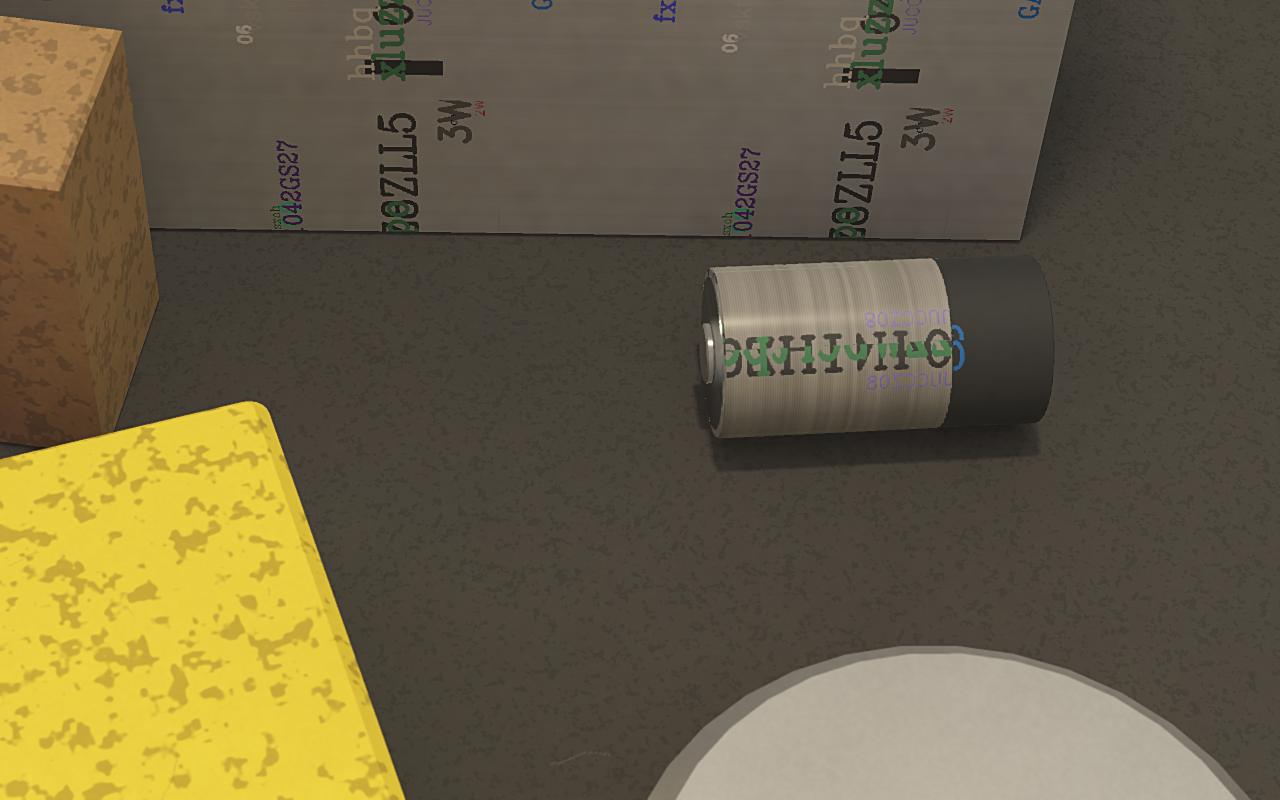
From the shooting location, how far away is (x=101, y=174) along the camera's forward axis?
36.5 centimetres

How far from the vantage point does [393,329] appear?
1.339 ft

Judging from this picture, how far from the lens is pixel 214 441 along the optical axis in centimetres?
34.4

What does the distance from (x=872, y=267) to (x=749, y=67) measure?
0.121ft

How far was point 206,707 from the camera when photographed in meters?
0.317

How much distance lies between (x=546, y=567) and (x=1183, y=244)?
0.414 ft

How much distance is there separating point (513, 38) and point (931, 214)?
0.255 ft

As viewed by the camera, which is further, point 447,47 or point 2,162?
point 447,47

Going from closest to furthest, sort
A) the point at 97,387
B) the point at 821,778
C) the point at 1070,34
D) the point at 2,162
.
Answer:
the point at 821,778, the point at 2,162, the point at 97,387, the point at 1070,34

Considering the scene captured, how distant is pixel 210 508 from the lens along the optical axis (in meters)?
0.337

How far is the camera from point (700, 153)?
409 millimetres

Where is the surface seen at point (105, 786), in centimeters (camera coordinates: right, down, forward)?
(-6.4, 4.6, 30.9)

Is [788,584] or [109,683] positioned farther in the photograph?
[788,584]

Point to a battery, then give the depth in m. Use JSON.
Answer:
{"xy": [876, 345], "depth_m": 0.380}

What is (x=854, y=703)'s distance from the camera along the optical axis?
0.324 m

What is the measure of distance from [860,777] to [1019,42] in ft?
0.428

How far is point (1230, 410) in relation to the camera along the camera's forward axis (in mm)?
405

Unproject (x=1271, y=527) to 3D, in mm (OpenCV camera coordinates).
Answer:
(96, 19, 391)
